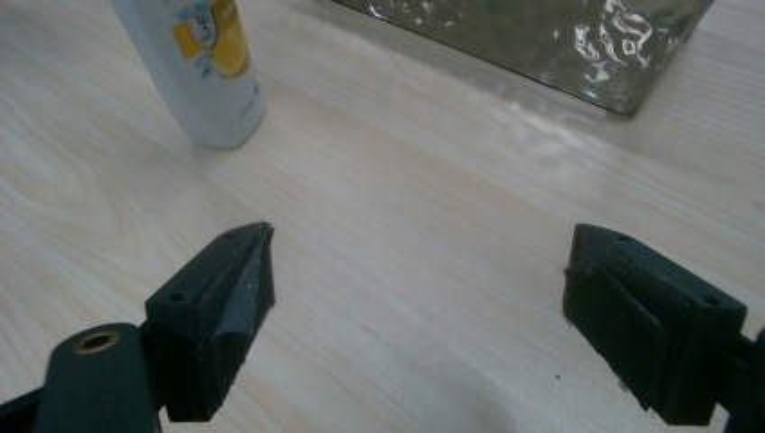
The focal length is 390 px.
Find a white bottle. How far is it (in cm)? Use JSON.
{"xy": [186, 31], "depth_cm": 15.5}
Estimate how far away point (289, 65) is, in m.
0.256
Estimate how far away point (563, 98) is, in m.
0.233
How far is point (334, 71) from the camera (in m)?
0.251
